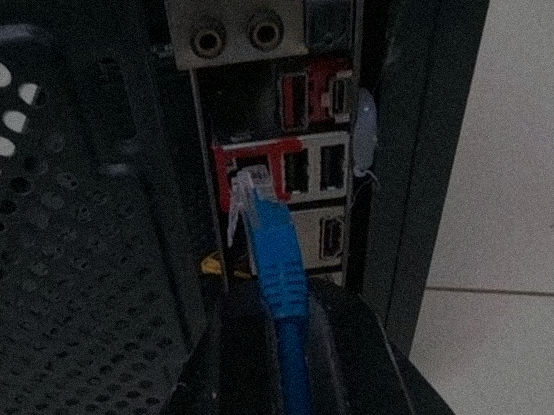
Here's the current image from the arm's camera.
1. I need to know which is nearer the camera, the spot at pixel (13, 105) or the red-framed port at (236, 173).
The spot at pixel (13, 105).
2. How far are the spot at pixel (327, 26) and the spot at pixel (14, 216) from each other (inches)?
About 3 inches.
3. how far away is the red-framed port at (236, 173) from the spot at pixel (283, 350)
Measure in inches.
About 2 inches.
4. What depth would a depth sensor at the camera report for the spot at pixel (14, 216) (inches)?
About 5 inches.
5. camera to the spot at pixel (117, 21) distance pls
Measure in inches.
About 4 inches.
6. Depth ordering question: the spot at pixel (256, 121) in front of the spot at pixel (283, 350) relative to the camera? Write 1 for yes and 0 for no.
0
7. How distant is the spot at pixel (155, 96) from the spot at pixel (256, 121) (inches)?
About 1 inch.
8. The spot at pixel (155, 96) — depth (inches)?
About 5 inches.
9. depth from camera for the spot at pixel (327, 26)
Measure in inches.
About 4 inches.
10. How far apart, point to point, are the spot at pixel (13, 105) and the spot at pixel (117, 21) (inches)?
About 1 inch.
